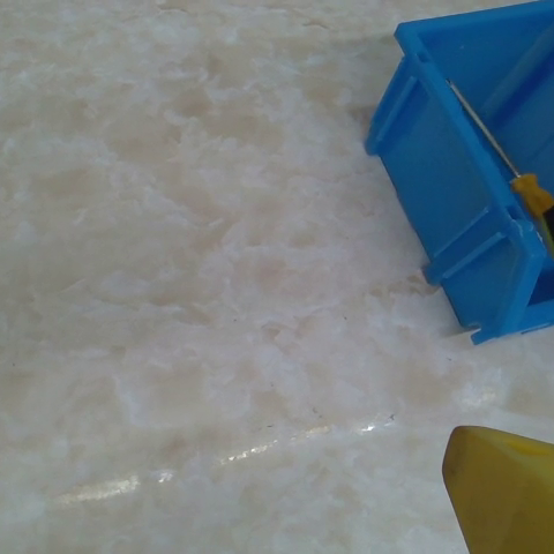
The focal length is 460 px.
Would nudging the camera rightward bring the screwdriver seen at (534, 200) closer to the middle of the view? Yes.
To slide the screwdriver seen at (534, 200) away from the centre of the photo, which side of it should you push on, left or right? Left.
